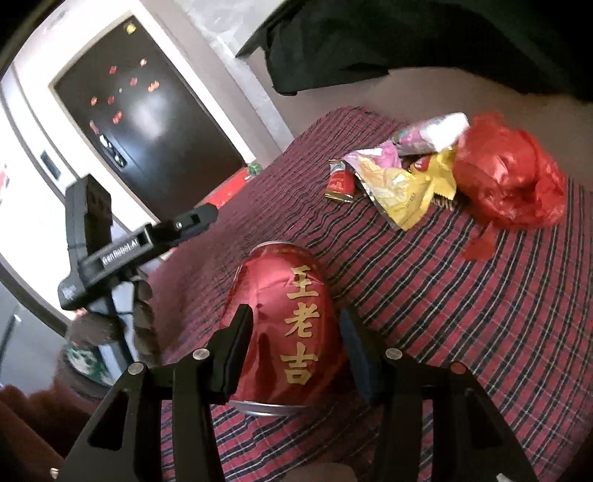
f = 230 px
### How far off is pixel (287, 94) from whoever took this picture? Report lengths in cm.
Depth: 41cm.

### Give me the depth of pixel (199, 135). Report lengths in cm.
Looks like 178cm.

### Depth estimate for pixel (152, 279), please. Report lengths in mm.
Roughly 389mm from the viewpoint.

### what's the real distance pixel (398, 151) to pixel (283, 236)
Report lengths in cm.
Best guess: 16cm.

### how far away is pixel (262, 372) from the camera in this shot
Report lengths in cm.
Roughly 11cm.

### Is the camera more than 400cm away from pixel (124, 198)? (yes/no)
No

